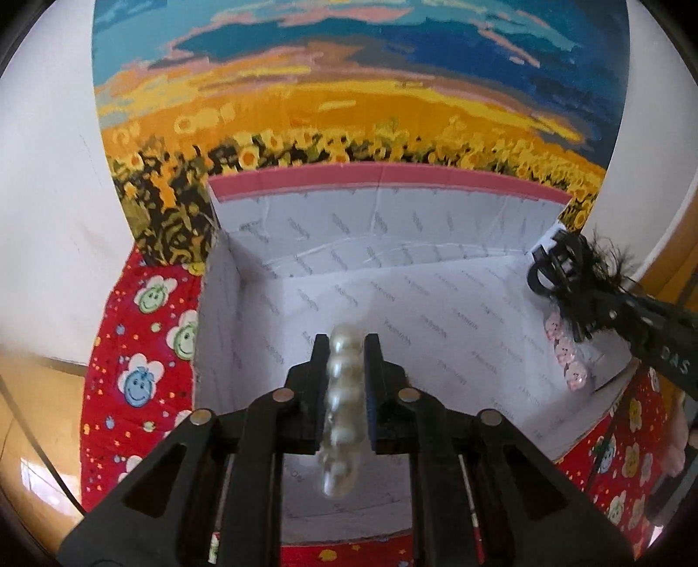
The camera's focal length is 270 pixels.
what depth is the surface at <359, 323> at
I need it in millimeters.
That's 172 millimeters.
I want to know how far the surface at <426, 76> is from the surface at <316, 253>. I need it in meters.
They're about 0.143 meters apart.
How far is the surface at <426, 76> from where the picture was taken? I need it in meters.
About 0.128 meters.
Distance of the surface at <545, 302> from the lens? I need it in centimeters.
Roughly 19.1 centimeters from the viewpoint.
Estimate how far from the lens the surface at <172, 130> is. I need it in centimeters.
About 12.7 centimeters from the camera.
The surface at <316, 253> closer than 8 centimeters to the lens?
No.
